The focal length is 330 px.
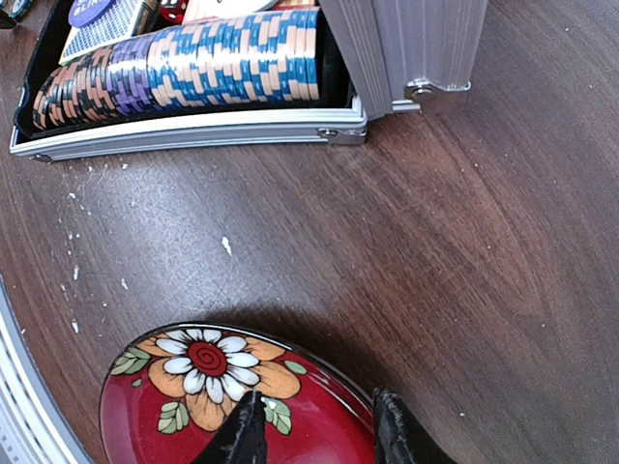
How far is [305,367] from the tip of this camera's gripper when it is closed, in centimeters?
2.8

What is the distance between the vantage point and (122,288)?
0.15 metres

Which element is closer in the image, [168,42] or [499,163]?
[168,42]

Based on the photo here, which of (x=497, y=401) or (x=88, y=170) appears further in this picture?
(x=88, y=170)

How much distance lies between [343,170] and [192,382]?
0.389ft

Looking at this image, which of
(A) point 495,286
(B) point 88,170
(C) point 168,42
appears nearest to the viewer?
(C) point 168,42

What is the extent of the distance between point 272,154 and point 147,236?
2.96 inches

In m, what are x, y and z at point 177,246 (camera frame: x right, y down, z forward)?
(-0.066, 0.008, 0.148)

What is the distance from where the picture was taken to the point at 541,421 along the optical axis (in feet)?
0.38

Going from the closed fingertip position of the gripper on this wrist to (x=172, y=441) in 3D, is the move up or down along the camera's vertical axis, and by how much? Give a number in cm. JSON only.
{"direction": "down", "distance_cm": 5.6}

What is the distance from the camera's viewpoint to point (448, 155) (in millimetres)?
133

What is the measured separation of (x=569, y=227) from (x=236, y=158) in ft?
0.53

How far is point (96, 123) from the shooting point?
0.429ft

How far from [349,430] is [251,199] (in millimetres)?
109

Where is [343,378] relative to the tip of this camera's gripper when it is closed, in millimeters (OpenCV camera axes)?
(9, 1, 22)

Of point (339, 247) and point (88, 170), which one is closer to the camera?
point (339, 247)

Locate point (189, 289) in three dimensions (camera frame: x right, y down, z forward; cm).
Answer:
(-5.9, 2.8, 14.6)

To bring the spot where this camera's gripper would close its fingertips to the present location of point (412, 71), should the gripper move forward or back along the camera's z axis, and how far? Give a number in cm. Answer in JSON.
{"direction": "back", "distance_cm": 1.8}

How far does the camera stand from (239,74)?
0.11 m

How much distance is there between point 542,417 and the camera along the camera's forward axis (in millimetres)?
117

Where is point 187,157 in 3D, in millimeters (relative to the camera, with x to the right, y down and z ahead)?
(-62, -36, 150)

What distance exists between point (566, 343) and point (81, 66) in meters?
0.27

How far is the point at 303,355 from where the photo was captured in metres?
0.12

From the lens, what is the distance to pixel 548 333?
121 mm

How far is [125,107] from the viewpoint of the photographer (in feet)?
0.40

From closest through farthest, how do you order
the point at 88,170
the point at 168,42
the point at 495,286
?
the point at 168,42, the point at 495,286, the point at 88,170

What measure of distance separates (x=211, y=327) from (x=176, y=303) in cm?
3.5
